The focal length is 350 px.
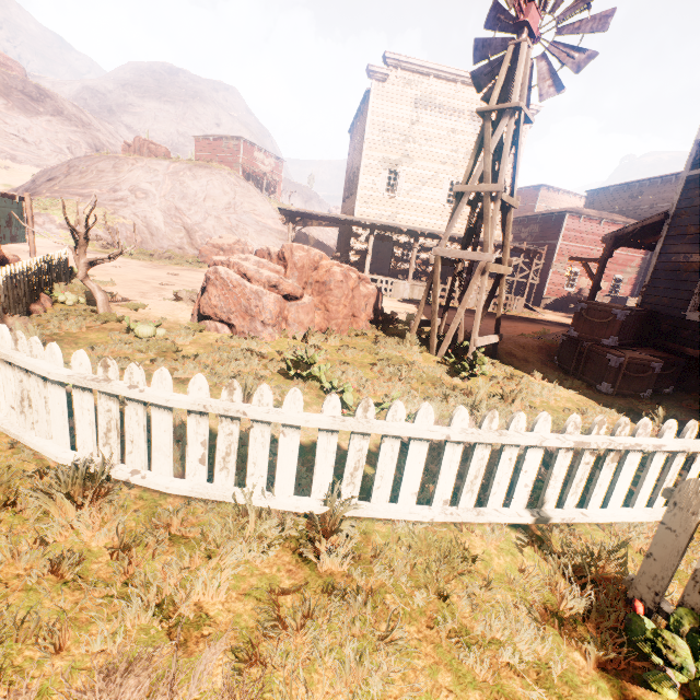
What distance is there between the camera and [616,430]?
9.65 ft

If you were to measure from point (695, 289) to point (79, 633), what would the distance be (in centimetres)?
1149

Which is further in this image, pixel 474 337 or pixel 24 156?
pixel 24 156

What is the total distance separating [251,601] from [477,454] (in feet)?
6.16

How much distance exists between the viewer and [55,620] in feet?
5.49

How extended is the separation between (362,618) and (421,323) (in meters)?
7.45

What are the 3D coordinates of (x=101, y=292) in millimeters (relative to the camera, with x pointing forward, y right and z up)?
(7613, -5413, 1249)

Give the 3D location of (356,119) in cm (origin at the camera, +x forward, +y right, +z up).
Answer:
(2456, 42, 1616)

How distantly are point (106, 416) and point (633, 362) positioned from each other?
888 centimetres

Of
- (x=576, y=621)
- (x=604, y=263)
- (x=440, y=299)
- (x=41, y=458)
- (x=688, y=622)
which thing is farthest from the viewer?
(x=440, y=299)

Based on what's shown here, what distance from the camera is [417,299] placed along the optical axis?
19609 mm

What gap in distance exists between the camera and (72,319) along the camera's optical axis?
6.49 metres

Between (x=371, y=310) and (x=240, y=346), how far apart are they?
4.65 meters

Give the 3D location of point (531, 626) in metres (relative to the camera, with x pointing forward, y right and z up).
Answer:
(2.17, 1.12, -1.71)

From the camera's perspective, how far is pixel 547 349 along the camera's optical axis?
10000 mm

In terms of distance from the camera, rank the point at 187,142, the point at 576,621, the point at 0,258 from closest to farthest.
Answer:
the point at 576,621 → the point at 0,258 → the point at 187,142

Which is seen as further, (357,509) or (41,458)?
(41,458)

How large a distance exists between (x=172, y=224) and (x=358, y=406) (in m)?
31.1

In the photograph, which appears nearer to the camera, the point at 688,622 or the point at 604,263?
the point at 688,622

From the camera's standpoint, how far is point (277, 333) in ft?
25.2

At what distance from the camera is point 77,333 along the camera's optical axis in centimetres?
620

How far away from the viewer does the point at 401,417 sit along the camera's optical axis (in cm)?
264

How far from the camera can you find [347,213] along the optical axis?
2498cm
